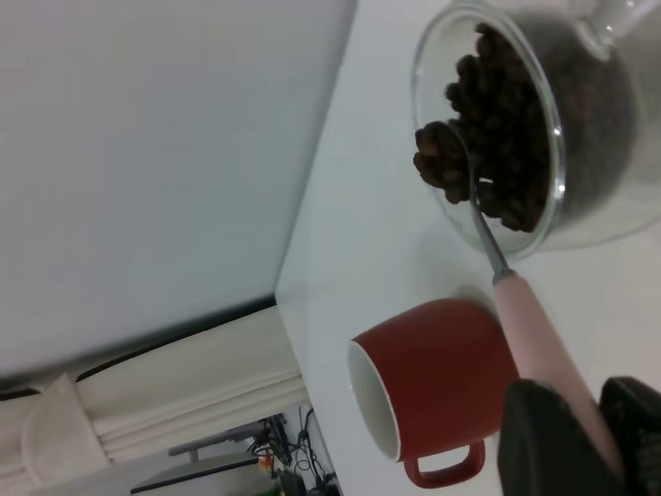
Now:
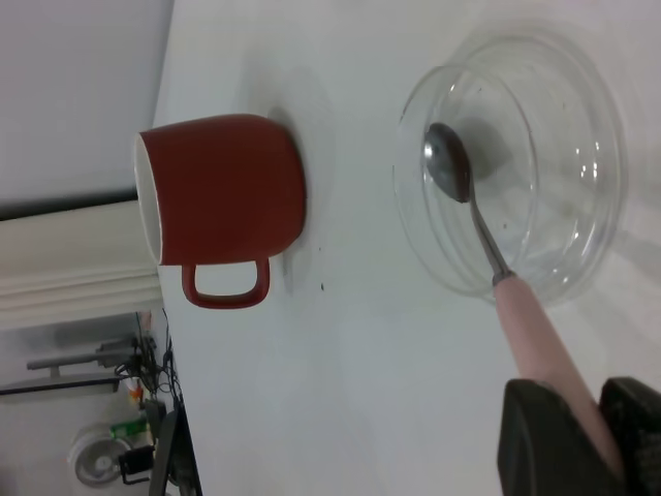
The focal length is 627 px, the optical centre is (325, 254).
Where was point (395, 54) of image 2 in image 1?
[648, 291]
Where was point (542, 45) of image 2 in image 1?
out of view
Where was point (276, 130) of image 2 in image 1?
[480, 316]
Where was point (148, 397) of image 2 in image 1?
[281, 467]
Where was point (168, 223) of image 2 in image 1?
[403, 434]
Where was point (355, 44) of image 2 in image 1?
[586, 265]
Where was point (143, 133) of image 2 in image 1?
[358, 339]
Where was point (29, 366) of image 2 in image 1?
[170, 452]
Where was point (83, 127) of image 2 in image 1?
[226, 261]
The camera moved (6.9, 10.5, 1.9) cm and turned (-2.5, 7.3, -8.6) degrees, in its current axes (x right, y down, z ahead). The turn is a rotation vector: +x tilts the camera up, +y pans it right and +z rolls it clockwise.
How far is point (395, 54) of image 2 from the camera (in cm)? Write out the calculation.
Match in image 1: (648, 291)
Lens distortion: small
With the camera's turn undone = (648, 291) rotated by (2.5, -7.3, 8.6) degrees = (546, 302)
Parallax in y = 302 - 54 = 248 px
Pixels from centre = 302 - 254 = 48 px
Depth = (focal length × move down - pixels from centre × move ahead) / parallax = (627 × 10.5 - 48 × 1.9) / 248 = (6583.5 - 91.2) / 248 = 6492.3 / 248 = 26.2 cm
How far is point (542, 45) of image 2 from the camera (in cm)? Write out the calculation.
Match in image 1: out of view, so can't triangulate
Depth ≈ 19.0 cm
